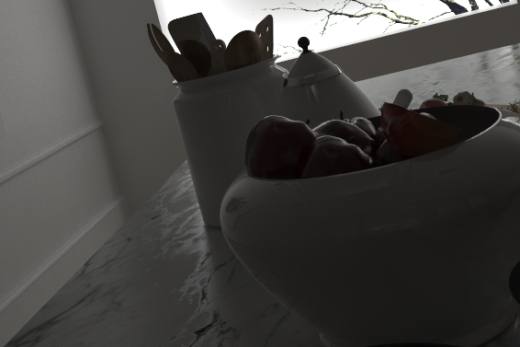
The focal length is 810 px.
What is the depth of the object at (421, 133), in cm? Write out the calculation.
Edge pixels: (381, 109), (460, 134)
True span ~ 6.2 cm
Span in the image = sqrt((460 - 381)**2 + (134 - 109)**2) = 83 px
Depth = focal length * true span / span in the image = 810 * 6.2 / 83 = 60.5 cm
